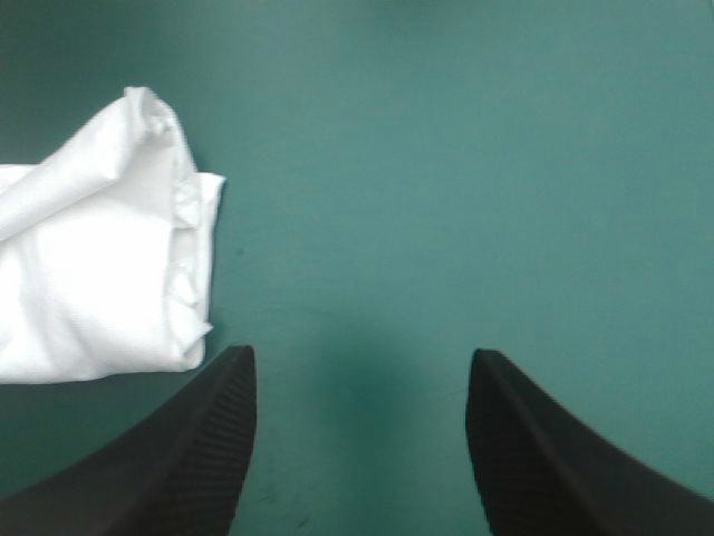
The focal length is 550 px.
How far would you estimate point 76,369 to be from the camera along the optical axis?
1.046 ft

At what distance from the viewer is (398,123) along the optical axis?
358mm

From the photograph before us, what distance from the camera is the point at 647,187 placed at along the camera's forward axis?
1.148 feet

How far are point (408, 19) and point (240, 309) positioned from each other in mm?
222

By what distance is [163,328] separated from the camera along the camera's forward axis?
31.8 centimetres

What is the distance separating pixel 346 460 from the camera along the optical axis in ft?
1.031

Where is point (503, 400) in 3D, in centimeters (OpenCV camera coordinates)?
(2.6, 2.8, 9.6)

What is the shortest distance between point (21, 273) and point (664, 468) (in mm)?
385

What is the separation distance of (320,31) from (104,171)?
6.70 inches

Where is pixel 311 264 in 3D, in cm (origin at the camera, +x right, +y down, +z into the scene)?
(-2.7, 1.3, 33.7)

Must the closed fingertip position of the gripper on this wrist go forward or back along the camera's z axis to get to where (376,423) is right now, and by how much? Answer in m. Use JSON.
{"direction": "forward", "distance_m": 0.196}

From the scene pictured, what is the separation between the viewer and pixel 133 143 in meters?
0.295

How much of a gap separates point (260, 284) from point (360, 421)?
0.100m

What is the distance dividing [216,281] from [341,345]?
85mm

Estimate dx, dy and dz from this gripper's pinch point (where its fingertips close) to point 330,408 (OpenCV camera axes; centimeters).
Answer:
(-1.6, 6.4, 19.8)

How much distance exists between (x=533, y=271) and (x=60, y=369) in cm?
28.3

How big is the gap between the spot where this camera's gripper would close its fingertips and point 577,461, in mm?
54

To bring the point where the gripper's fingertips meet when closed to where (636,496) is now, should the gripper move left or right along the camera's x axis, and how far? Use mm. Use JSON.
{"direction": "right", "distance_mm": 33}

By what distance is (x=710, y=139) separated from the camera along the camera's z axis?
35.7 centimetres

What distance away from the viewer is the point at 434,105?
0.361 meters

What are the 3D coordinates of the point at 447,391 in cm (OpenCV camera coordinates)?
(5.4, 8.7, 32.2)

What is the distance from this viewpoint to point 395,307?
0.332 m
